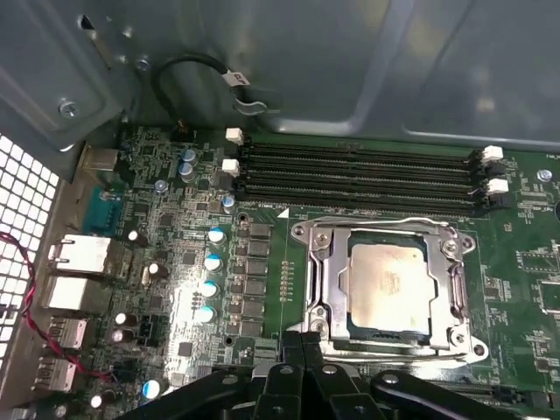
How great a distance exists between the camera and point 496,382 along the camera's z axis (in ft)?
0.555

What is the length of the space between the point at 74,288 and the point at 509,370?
8.37 inches

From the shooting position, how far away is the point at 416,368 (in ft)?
0.554

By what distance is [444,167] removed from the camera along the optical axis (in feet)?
0.679

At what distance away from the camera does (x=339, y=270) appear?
180 mm

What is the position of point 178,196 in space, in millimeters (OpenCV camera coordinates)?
(-58, -10, 201)

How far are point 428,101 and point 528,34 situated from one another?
5.0 centimetres

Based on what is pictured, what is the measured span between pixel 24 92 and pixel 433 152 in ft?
0.674

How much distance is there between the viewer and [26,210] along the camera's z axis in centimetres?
14.4

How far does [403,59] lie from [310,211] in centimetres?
8.9

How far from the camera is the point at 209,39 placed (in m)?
0.156

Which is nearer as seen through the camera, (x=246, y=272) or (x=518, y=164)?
(x=246, y=272)

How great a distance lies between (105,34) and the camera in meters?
0.140

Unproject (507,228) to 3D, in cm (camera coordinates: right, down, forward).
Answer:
(13.1, 0.8, 19.6)

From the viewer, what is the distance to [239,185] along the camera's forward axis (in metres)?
0.190

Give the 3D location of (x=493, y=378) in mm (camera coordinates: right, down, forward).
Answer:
(106, 81, 170)

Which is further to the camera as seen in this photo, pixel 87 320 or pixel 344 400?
pixel 87 320

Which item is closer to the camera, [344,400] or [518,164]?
[344,400]

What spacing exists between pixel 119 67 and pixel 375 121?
137mm

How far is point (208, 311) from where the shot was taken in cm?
17.1

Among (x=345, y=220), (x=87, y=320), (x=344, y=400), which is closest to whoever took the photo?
(x=344, y=400)

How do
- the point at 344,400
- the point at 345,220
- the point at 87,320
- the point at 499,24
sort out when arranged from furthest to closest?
the point at 345,220 → the point at 87,320 → the point at 499,24 → the point at 344,400

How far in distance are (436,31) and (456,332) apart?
0.138 meters
